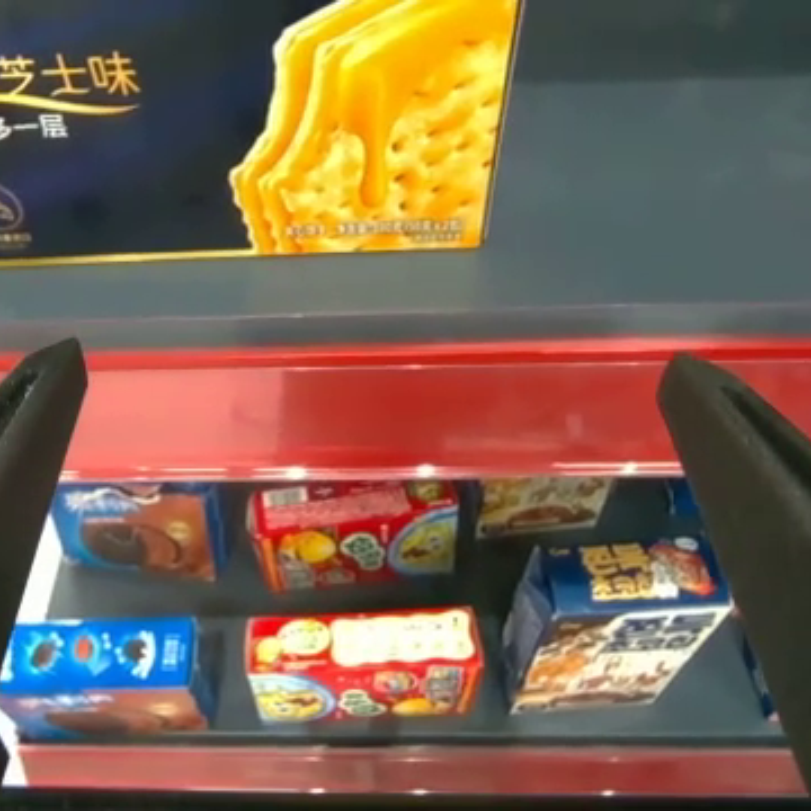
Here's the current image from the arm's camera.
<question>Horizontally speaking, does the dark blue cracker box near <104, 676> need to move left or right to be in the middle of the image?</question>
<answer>right</answer>
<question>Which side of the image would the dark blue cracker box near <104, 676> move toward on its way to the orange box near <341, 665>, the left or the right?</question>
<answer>right</answer>
